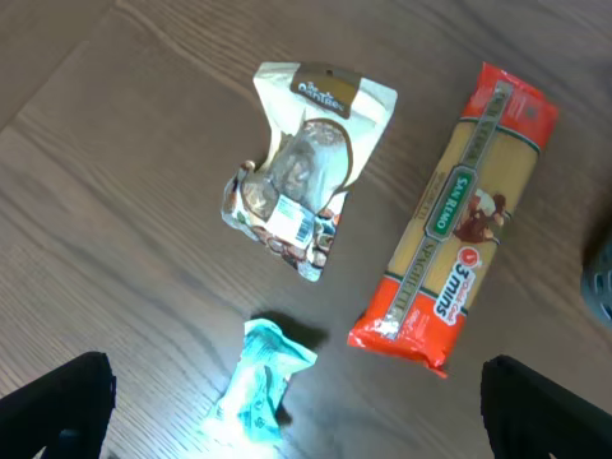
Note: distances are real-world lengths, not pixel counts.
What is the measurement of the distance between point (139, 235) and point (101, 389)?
388 millimetres

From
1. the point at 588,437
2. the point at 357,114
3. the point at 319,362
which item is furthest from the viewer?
the point at 357,114

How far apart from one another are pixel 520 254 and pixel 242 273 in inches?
11.30

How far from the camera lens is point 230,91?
477 millimetres

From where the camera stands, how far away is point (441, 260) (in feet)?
1.30

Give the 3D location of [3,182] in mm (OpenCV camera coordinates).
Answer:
(-355, -55, 473)

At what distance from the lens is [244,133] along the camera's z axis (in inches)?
18.36

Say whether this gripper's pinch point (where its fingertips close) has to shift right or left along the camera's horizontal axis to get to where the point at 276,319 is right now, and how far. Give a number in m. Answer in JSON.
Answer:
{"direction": "left", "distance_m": 0.028}

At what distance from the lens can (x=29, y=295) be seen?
1.468 feet

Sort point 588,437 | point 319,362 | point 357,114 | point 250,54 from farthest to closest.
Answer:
1. point 250,54
2. point 357,114
3. point 319,362
4. point 588,437

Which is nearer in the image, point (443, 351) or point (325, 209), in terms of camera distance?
point (443, 351)

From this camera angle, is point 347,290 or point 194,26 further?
point 194,26

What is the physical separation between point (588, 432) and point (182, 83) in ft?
1.65

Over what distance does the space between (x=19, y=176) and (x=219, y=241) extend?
0.26 m

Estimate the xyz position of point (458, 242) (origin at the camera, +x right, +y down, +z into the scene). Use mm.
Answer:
(145, 13, 399)

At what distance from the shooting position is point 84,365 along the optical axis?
84 mm

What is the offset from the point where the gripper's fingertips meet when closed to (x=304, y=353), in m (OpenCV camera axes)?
(0.001, 0.080, 0.285)

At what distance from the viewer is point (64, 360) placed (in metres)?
0.43

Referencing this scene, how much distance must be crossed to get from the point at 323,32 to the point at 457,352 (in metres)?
0.38

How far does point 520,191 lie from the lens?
0.42 metres

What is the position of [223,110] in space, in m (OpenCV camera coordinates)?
(-0.095, -0.137, 0.473)

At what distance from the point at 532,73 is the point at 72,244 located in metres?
0.55

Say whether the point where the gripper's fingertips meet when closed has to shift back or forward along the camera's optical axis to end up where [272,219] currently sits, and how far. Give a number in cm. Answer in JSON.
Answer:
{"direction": "forward", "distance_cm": 31.4}

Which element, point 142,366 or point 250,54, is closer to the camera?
point 142,366

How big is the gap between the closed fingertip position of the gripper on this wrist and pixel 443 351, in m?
0.33

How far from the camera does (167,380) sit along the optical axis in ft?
1.39

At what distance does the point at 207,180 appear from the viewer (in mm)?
459
